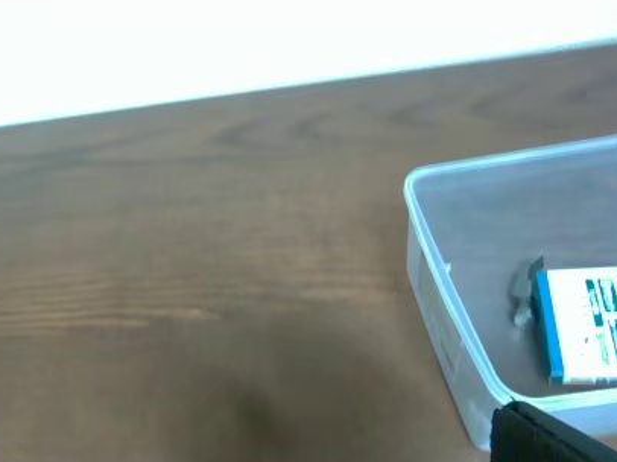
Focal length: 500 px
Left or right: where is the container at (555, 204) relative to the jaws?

right

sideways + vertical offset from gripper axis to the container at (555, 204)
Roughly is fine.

25 cm right / 7 cm down

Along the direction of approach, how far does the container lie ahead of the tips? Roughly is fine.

roughly 30 cm

